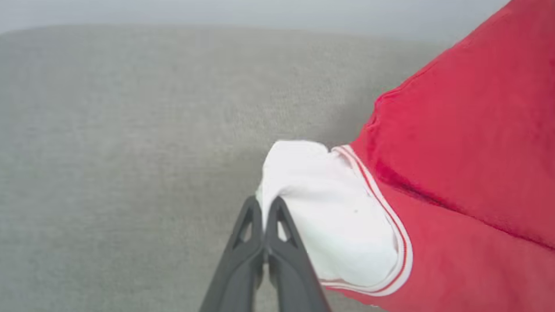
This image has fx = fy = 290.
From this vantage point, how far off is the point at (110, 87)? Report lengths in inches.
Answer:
11.4
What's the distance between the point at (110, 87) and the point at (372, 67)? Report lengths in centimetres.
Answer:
30.2
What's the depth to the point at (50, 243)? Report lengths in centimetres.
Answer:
22.0
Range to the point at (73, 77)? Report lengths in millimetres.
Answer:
289
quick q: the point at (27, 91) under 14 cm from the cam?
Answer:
nope
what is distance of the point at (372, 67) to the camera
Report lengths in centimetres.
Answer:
35.7
